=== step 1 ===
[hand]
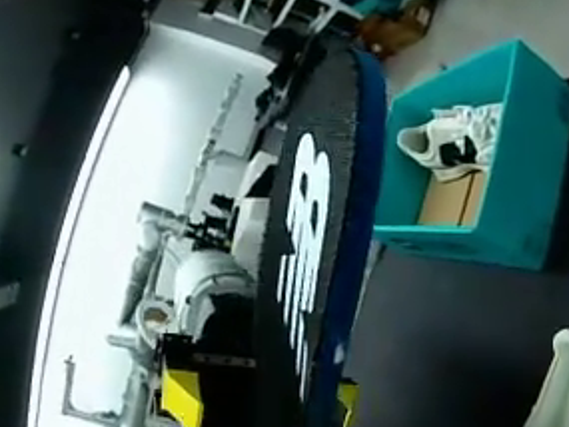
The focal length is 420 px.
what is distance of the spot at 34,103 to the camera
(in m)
about 4.13 m
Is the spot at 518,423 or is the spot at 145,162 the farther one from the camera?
the spot at 145,162
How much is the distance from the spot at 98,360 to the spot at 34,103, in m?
about 3.11 m
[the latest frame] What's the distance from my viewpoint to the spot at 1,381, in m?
about 4.03 m
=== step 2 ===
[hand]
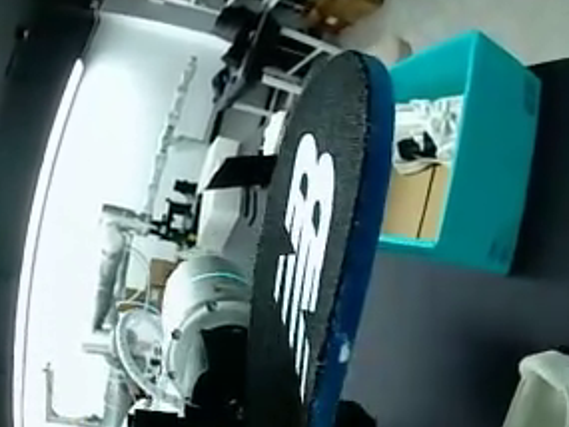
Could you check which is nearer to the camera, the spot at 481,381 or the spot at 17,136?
the spot at 481,381
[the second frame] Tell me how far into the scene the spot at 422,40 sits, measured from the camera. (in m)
about 2.40 m
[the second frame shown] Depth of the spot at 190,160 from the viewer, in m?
about 4.33 m
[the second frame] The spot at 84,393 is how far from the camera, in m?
about 4.24 m
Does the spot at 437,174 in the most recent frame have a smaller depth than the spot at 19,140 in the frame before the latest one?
yes
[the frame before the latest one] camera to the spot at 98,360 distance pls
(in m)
about 4.36 m
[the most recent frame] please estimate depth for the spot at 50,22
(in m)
about 4.13 m
